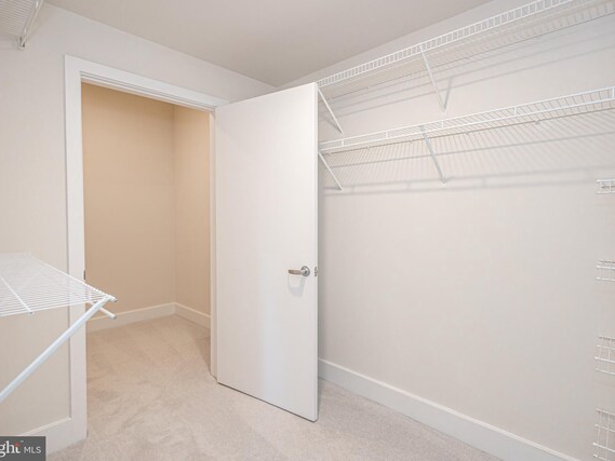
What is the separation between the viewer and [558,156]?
1515 millimetres

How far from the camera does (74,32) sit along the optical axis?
1.86 m

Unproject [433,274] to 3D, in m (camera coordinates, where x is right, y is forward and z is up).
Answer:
(0.75, 1.95, -0.26)

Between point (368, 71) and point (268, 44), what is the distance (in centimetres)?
67

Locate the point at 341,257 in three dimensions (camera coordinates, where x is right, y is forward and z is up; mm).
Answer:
(249, 2459, -200)

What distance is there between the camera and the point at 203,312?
374cm

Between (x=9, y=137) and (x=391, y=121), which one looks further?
(x=391, y=121)

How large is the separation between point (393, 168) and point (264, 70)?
4.17ft

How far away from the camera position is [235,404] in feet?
7.27

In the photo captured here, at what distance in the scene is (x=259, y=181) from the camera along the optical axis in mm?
2219

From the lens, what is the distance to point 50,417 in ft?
5.93

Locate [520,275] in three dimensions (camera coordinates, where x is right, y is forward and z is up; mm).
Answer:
(1063, 1639, -227)

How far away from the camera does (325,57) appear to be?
233cm

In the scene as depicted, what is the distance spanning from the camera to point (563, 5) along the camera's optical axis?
1.44 m

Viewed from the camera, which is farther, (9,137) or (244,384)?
(244,384)

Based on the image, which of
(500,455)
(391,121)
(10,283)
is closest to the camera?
(10,283)

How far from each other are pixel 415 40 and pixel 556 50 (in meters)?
0.74

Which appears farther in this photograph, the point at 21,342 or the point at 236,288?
the point at 236,288

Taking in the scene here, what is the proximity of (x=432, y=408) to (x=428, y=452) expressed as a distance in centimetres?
26

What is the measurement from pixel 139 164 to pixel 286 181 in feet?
8.35

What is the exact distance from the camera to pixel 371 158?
2.25m

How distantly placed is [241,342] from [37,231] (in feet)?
4.45

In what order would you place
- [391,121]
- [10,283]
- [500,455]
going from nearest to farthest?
[10,283], [500,455], [391,121]
